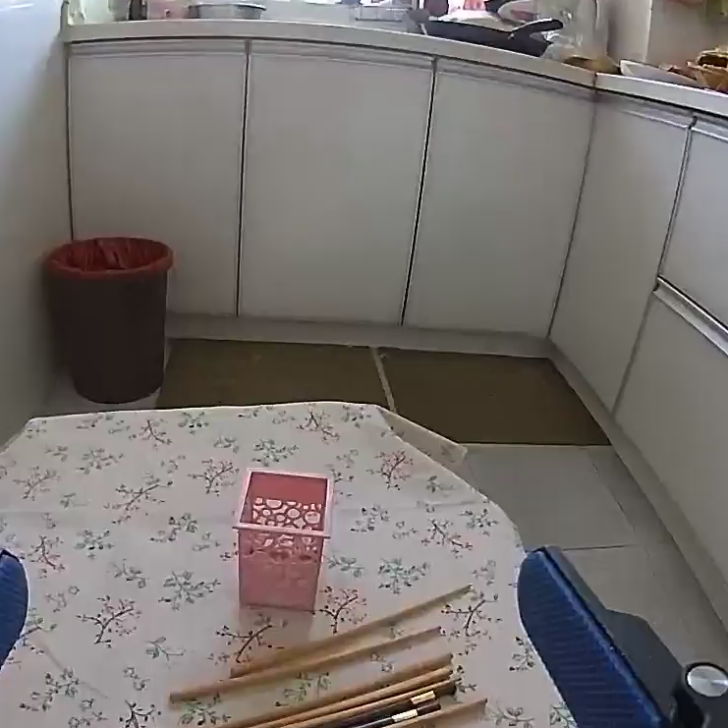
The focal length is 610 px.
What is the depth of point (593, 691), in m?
0.08
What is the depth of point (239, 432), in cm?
71.7
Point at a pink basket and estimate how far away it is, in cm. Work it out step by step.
Pixel: (284, 509)
Endpoints: (273, 605), (287, 472)
Span in pixels = sqrt((287 - 273)^2 + (605 - 472)^2) = 134 px
Physical span ≈ 11.7 cm
Depth = focal length * physical span / span in pixels = 610 * 11.7 / 134 = 53.3 cm
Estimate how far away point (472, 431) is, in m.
1.23
